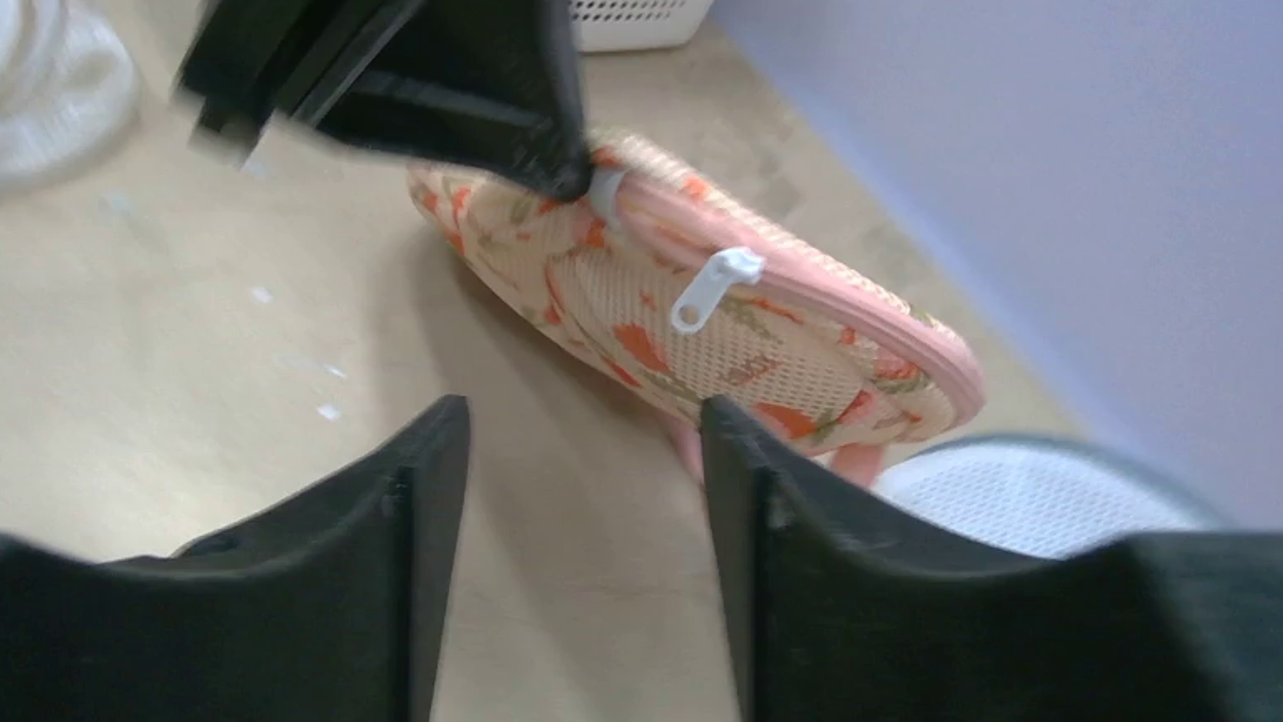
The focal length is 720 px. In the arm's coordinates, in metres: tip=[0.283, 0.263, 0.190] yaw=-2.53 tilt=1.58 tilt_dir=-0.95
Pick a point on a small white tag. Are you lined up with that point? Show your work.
Small white tag: pixel (731, 268)
Where the gripper would land if it went straight down: (419, 645)
Offset right in the image ≈ 0.026 m
Offset up in the image ≈ 0.028 m
Image right, in the arm's axes = (cos(yaw), sin(yaw)) = (cos(-2.53), sin(-2.53)) = (-0.819, -0.574)
Image up, in the arm's axes = (-sin(yaw), cos(yaw)) = (0.574, -0.819)
Move = offset right × image right + offset up × image up = 0.026 × (-0.819, -0.574) + 0.028 × (0.574, -0.819) = (-0.005, -0.038) m
Target = tip + move = (0.283, 0.263) + (-0.005, -0.038) = (0.278, 0.225) m
Length of the move = √((-0.005)² + (-0.038)²) = 0.038 m
Lined up (within 0.02 m)? 0.038 ≥ 0.02, so no
